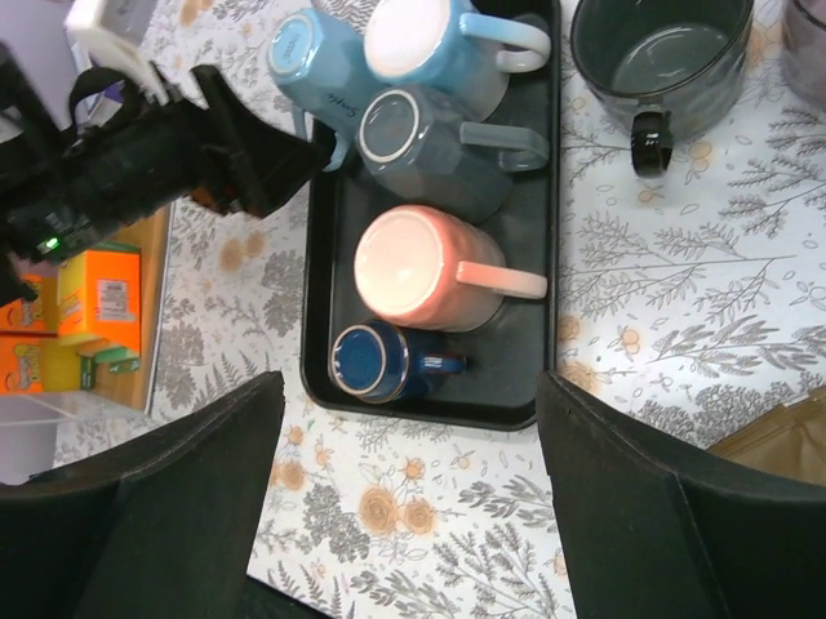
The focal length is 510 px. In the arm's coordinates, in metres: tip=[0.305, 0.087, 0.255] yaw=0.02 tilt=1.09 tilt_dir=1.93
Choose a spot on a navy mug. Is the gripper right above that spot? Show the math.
Navy mug: pixel (374, 360)
Where the gripper would land: (599, 376)
Gap right in the image: about -0.135 m
Gap up in the image: about 0.011 m
Image right, in the arm's axes = (cos(yaw), sin(yaw)) = (cos(0.02), sin(0.02)) = (1.000, 0.020)
Image up, in the arm's axes = (-sin(yaw), cos(yaw)) = (-0.020, 1.000)
Move = gap right * image right + gap up * image up = -0.135 * (1.000, 0.020) + 0.011 * (-0.020, 1.000) = (-0.135, 0.008) m
Goal = tip + move = (0.305, 0.087) + (-0.135, 0.008) = (0.170, 0.095) m
Length of the move = sqrt((-0.135)^2 + 0.008^2) = 0.135 m
Lined up (within 0.02 m)? 0.135 >= 0.02, so no
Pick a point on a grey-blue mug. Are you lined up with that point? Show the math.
Grey-blue mug: pixel (413, 142)
Where the gripper would land: (599, 376)
Gap right in the image: about -0.081 m
Gap up in the image: about 0.145 m
Image right, in the arm's axes = (cos(yaw), sin(yaw)) = (cos(0.02), sin(0.02)) = (1.000, 0.020)
Image up, in the arm's axes = (-sin(yaw), cos(yaw)) = (-0.020, 1.000)
Move = gap right * image right + gap up * image up = -0.081 * (1.000, 0.020) + 0.145 * (-0.020, 1.000) = (-0.084, 0.143) m
Goal = tip + move = (0.305, 0.087) + (-0.084, 0.143) = (0.221, 0.230) m
Length of the move = sqrt((-0.084)^2 + 0.143^2) = 0.166 m
Lined up (within 0.02 m)? 0.166 >= 0.02, so no
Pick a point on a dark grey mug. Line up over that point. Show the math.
Dark grey mug: pixel (665, 57)
Where the gripper would land: (599, 376)
Gap right in the image: about 0.054 m
Gap up in the image: about 0.213 m
Image right, in the arm's axes = (cos(yaw), sin(yaw)) = (cos(0.02), sin(0.02)) = (1.000, 0.020)
Image up, in the arm's axes = (-sin(yaw), cos(yaw)) = (-0.020, 1.000)
Move = gap right * image right + gap up * image up = 0.054 * (1.000, 0.020) + 0.213 * (-0.020, 1.000) = (0.050, 0.214) m
Goal = tip + move = (0.305, 0.087) + (0.050, 0.214) = (0.355, 0.301) m
Length of the move = sqrt(0.050^2 + 0.214^2) = 0.220 m
Lined up before the move (within 0.02 m)? 0.220 >= 0.02, so no
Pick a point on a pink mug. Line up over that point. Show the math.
Pink mug: pixel (420, 271)
Where the gripper would land: (599, 376)
Gap right in the image: about -0.091 m
Gap up in the image: about 0.068 m
Image right, in the arm's axes = (cos(yaw), sin(yaw)) = (cos(0.02), sin(0.02)) = (1.000, 0.020)
Image up, in the arm's axes = (-sin(yaw), cos(yaw)) = (-0.020, 1.000)
Move = gap right * image right + gap up * image up = -0.091 * (1.000, 0.020) + 0.068 * (-0.020, 1.000) = (-0.092, 0.066) m
Goal = tip + move = (0.305, 0.087) + (-0.092, 0.066) = (0.213, 0.153) m
Length of the move = sqrt((-0.092)^2 + 0.066^2) = 0.113 m
Lined up before the move (within 0.02 m)? 0.113 >= 0.02, so no
